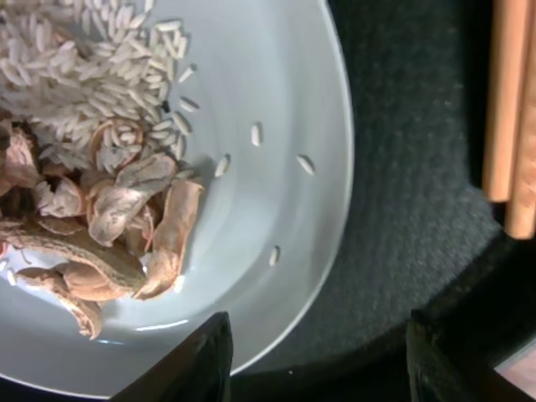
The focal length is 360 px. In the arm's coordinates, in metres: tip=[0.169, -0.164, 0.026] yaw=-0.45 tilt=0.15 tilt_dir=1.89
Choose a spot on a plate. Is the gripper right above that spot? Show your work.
Plate: pixel (268, 82)
Going straight down, the gripper lands at: (326, 290)
Gap right in the picture ≈ -0.018 m
Gap up in the picture ≈ 0.061 m
Picture right, in the arm's axes = (cos(yaw), sin(yaw)) = (cos(-0.45), sin(-0.45)) = (0.900, -0.435)
Picture up, in the arm's axes = (-sin(yaw), cos(yaw)) = (0.435, 0.900)
Move = gap right * picture right + gap up * picture up = -0.018 * (0.900, -0.435) + 0.061 * (0.435, 0.900) = (0.010, 0.063) m
New position = tip + move = (0.169, -0.164) + (0.010, 0.063) = (0.179, -0.101) m
Length of the move = sqrt(0.010^2 + 0.063^2) = 0.064 m
Lined up (within 0.02 m)? 0.064 >= 0.02, so no
